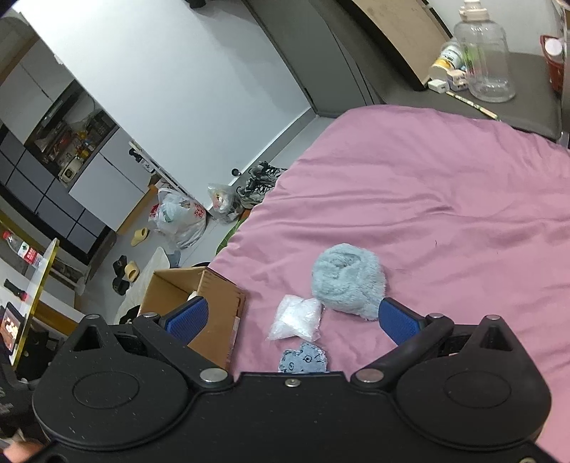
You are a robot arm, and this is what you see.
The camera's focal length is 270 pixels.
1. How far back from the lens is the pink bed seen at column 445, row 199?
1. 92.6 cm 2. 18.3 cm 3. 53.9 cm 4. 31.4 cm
4. 31.4 cm
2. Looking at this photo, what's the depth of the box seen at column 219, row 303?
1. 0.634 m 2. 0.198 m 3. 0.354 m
3. 0.354 m
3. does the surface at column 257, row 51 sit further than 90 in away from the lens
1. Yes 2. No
2. No
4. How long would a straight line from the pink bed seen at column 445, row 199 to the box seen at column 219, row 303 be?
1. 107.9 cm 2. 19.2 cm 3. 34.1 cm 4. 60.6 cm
3. 34.1 cm
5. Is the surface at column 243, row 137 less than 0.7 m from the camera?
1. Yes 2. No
2. No
